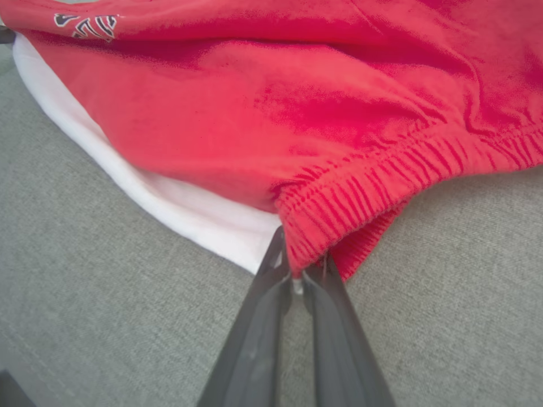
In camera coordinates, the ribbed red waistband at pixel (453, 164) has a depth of 10.0 cm.
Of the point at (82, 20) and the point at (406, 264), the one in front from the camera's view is the point at (406, 264).
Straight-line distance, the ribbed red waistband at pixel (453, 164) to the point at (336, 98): 5.6 cm.
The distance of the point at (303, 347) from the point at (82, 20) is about 21.1 cm.
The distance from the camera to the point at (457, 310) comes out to 9.2 cm.
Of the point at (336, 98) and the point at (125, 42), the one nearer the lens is the point at (336, 98).
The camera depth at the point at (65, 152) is 16.1 cm.
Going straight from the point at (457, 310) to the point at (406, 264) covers 2.5 cm.
